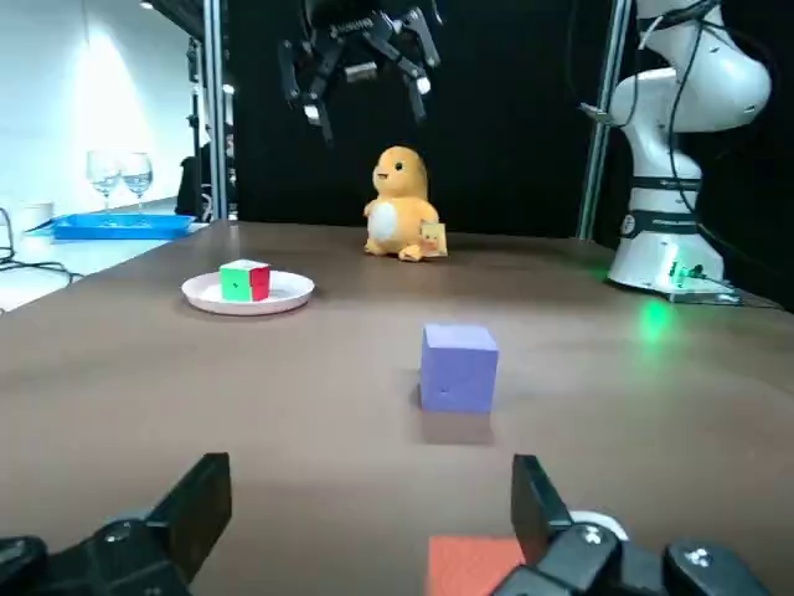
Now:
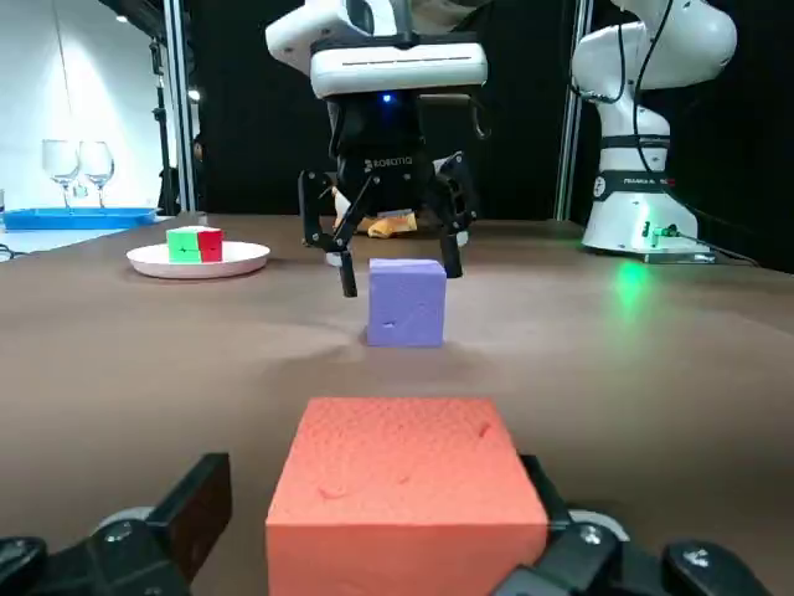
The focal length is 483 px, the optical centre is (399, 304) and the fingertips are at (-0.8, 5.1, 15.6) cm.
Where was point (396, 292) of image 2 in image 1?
[451, 364]
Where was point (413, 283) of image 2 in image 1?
[467, 357]
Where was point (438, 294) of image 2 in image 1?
[490, 369]
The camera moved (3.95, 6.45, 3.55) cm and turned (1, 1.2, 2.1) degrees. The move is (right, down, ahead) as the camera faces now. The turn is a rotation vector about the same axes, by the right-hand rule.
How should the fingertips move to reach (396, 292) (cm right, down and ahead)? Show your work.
Same point in image 1: (451, 364)
Lens distortion: small
With the camera's turn undone = (451, 364) rotated by (-1, -1.2, -2.1) degrees = (443, 371)
Disparity in y = 371 - 292 = 79 px
Pixels from centre = 371 - 304 = 67 px
Depth = (focal length * move down - pixels from centre * move ahead) / disparity = (483 * 6.45 - 67 * 3.55) / 79 = (3115.35 - 237.85) / 79 = 2877.5 / 79 = 36.4 cm
Right of the camera = (x - centre x) * depth / focal length = (396 - 399) * 36.4 / 483 = -0.2 cm
Down from the camera = (y - centre y) * depth / focal length = (292 - 304) * 36.4 / 483 = -0.9 cm
From the fingertips = (right, down, depth) - fingertips = (-0.2, -0.9, 36.4) - (-0.8, 5.1, 15.6) = (0.6, -6.0, 20.8) cm
Between the fingers? no
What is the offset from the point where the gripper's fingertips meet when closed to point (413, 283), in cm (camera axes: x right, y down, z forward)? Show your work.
Same point in image 1: (467, 357)
Lens distortion: small
With the camera's turn undone = (467, 357) rotated by (-1, -1.2, -2.1) degrees = (459, 363)
Disparity in y = 363 - 283 = 80 px
Pixels from centre = 363 - 304 = 59 px
Depth = (focal length * move down - pixels from centre * move ahead) / disparity = (483 * 6.45 - 59 * 3.55) / 80 = (3115.35 - 209.45) / 80 = 2905.9 / 80 = 36.3 cm
Right of the camera = (x - centre x) * depth / focal length = (413 - 399) * 36.3 / 483 = 1.1 cm
Down from the camera = (y - centre y) * depth / focal length = (283 - 304) * 36.3 / 483 = -1.6 cm
From the fingertips = (right, down, depth) - fingertips = (1.1, -1.6, 36.3) - (-0.8, 5.1, 15.6) = (1.9, -6.7, 20.7) cm
Between the fingers? no
